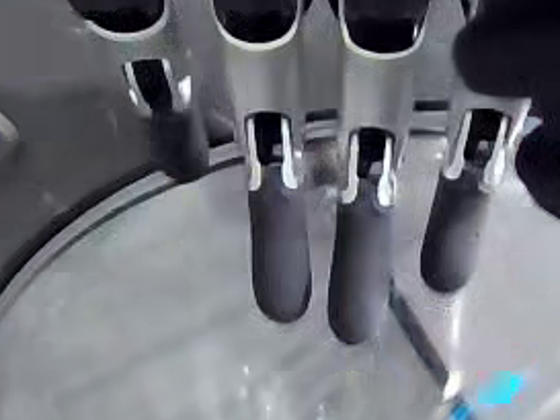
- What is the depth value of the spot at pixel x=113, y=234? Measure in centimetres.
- 22.2 cm
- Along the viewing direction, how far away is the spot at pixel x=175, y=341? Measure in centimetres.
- 26.4 cm
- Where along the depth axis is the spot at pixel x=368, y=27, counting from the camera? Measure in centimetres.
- 10.6 cm
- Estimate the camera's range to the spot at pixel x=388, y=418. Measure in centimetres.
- 27.1 cm
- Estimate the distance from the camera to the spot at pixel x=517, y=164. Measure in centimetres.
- 6.8 cm
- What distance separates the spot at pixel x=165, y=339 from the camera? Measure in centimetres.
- 26.3 cm
